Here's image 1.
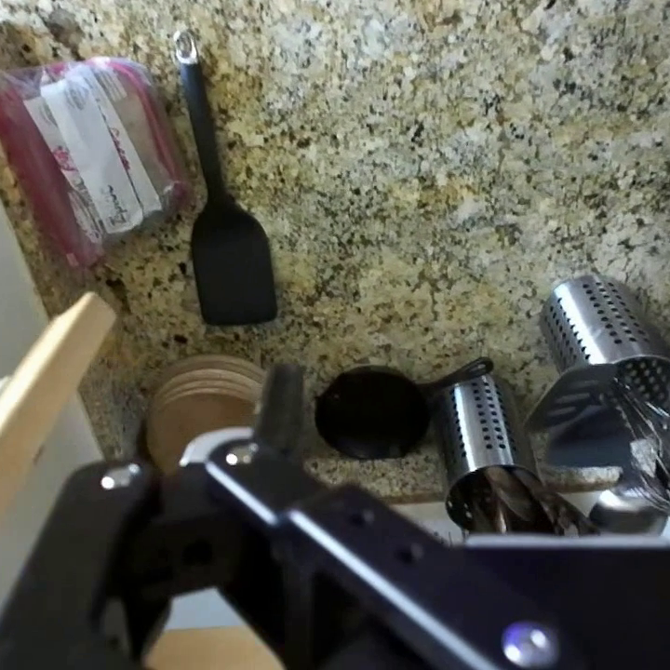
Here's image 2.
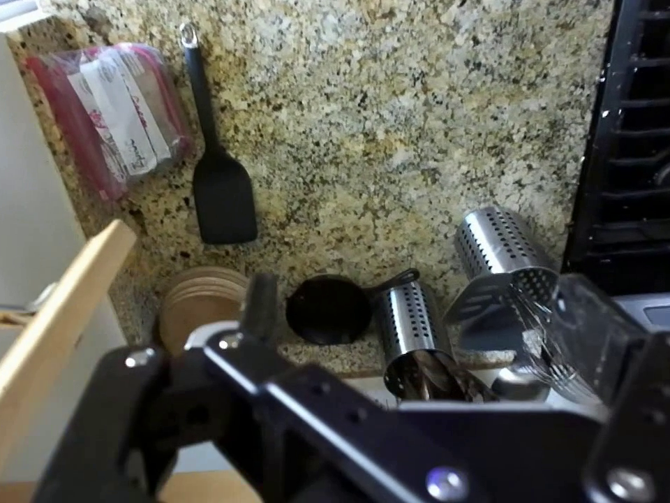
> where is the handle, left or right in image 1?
left
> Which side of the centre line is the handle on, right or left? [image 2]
left
